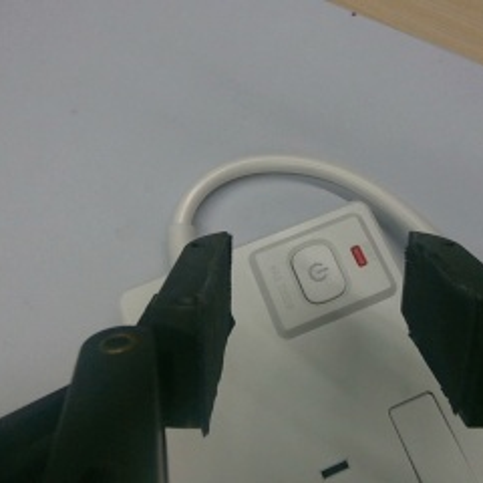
(1) To slide the power strip located at (335, 415) toward the centre of the photo, which side of it should you push on, left or right?
Solution: right
(2) For a person standing where the camera is and facing the same way, which hand, left or right, is farther from the power strip located at (335, 415)?
Solution: left
